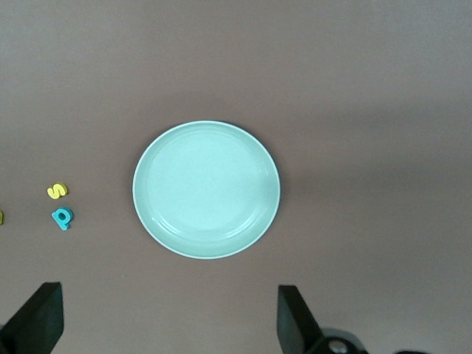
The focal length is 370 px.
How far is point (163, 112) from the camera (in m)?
0.49
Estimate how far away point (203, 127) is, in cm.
48.4
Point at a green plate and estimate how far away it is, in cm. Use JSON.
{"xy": [207, 181], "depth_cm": 51.1}
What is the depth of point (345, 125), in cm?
48.6
